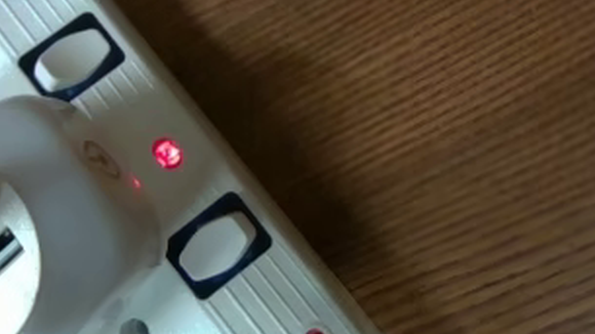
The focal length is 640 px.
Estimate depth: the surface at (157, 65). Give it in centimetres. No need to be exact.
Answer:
15 centimetres
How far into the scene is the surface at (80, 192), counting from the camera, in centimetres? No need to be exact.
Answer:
11 centimetres
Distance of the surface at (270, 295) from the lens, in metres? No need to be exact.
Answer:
0.14 metres
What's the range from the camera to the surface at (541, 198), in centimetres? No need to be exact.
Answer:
15 centimetres
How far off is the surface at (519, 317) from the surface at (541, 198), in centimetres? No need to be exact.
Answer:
3 centimetres
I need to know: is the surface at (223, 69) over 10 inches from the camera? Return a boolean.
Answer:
false
